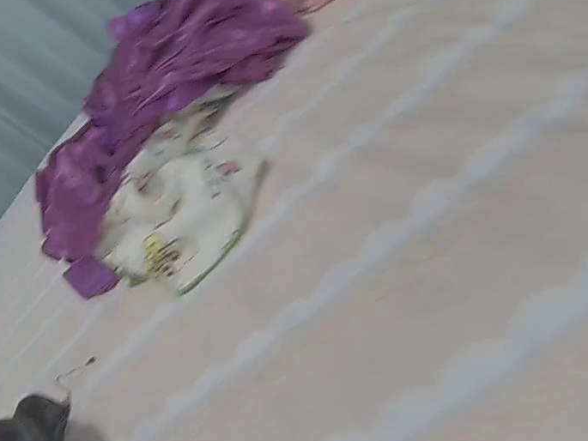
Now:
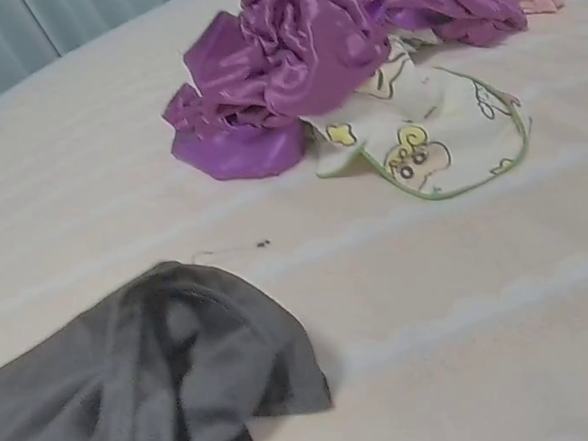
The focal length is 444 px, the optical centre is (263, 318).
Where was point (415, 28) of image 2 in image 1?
[194, 100]
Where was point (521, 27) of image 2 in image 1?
[301, 35]
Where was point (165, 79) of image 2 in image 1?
hidden
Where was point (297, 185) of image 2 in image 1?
[118, 298]
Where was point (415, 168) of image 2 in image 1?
[175, 264]
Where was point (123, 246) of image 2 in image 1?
[42, 368]
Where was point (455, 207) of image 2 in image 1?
[190, 299]
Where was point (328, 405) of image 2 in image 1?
out of view
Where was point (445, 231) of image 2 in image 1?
[179, 327]
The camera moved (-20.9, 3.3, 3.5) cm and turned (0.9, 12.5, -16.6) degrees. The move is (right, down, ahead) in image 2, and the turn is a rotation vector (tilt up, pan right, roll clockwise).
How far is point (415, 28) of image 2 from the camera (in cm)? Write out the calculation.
In image 1: (194, 100)
Lens distortion: too large to triangulate
Estimated depth ~ 31.5 cm
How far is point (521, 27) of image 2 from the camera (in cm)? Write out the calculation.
In image 1: (301, 35)
Lens distortion: too large to triangulate
Estimated depth ~ 32.6 cm
